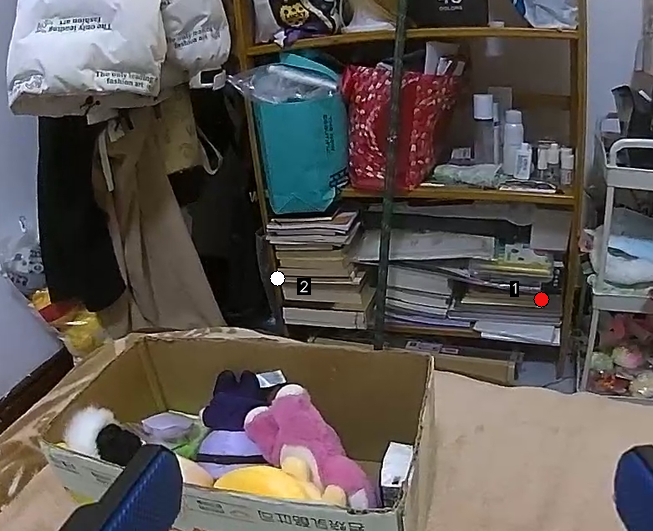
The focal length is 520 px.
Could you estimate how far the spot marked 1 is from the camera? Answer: Approximately 1.050 m.
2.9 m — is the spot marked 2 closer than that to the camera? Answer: Yes.
